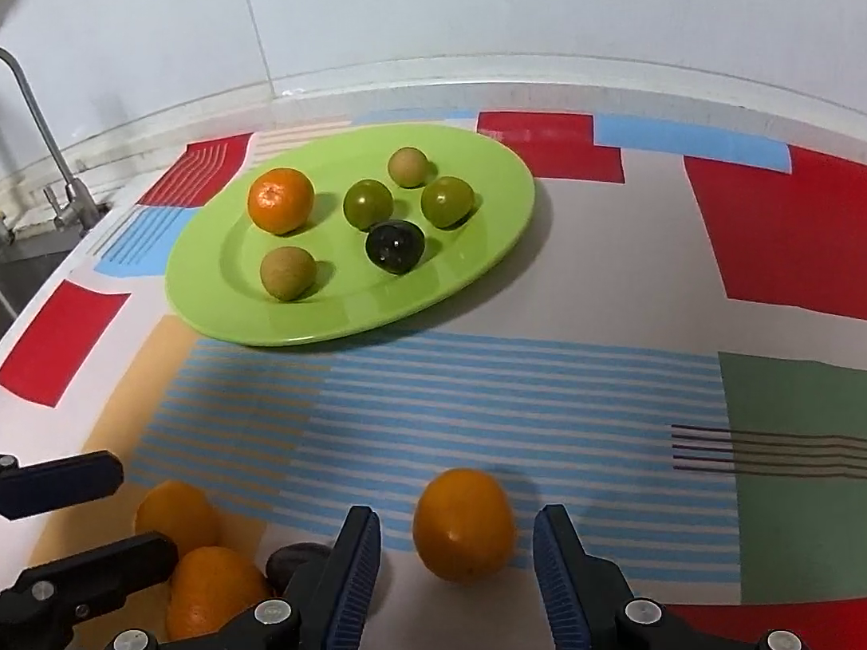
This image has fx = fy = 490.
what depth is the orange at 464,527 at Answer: approx. 13.3 cm
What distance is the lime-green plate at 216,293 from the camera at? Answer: approx. 23.4 cm
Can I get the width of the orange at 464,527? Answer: approx. 3.0 cm
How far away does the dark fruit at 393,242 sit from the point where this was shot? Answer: approx. 22.0 cm
